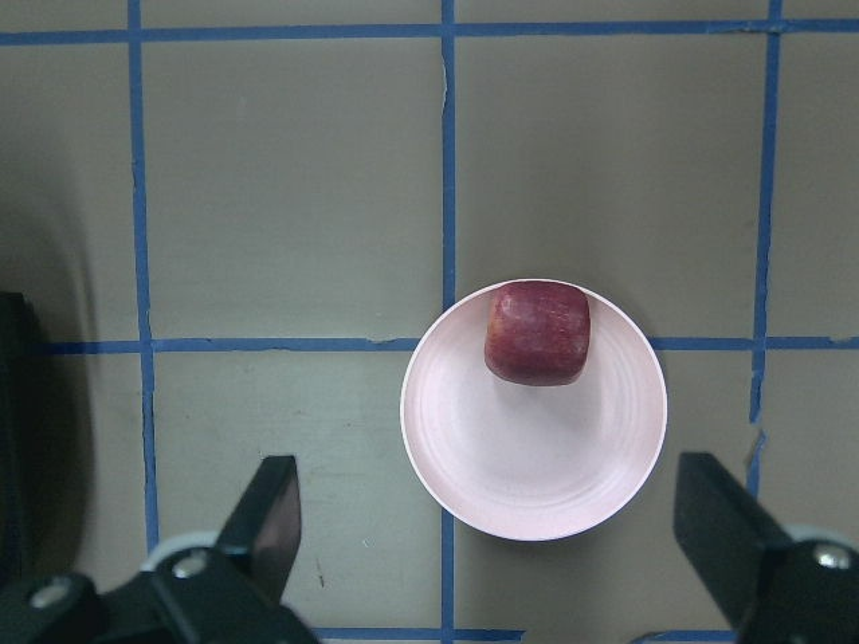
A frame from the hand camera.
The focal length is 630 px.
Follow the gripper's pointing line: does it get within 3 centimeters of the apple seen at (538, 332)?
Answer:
No
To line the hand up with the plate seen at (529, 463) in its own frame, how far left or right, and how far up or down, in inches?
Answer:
Right: 2.0 inches; down: 5.4 inches
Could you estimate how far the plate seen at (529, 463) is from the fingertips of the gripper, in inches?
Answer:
Approximately 13.3 inches
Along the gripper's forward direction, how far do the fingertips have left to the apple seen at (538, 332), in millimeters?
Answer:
Approximately 245 millimeters
